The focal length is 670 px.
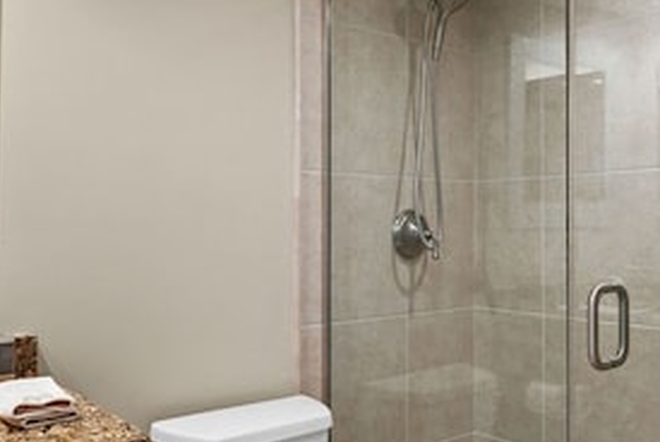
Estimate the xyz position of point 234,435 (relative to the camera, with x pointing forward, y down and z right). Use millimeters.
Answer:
(1637, 527, -243)

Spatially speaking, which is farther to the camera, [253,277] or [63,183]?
[253,277]

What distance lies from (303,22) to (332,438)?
51.3 inches

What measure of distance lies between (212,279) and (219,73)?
594 mm

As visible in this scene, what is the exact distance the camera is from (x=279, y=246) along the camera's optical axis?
2.07 m

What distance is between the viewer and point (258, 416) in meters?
1.78

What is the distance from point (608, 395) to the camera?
1.98m

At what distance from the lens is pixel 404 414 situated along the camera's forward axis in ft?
7.10

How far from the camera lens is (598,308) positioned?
1.92 metres

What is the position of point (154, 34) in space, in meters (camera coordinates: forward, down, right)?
(1.78, -0.50, -0.48)

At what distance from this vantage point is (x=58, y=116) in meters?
1.61

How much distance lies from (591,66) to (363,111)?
66 centimetres

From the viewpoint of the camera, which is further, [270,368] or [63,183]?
[270,368]

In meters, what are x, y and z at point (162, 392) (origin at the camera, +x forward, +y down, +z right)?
(1.79, 0.47, -0.46)

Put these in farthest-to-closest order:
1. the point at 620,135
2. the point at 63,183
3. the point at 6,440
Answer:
the point at 620,135 > the point at 63,183 > the point at 6,440

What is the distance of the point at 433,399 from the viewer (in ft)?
7.02

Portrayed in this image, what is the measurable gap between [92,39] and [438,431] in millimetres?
1526

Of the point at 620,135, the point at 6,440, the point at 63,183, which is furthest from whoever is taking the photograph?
the point at 620,135

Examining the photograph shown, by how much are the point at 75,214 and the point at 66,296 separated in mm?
205

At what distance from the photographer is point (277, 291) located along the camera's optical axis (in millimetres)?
2067

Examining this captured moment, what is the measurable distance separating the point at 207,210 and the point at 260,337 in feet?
1.39

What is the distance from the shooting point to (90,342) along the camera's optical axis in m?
1.66

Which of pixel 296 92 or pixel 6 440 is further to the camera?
pixel 296 92
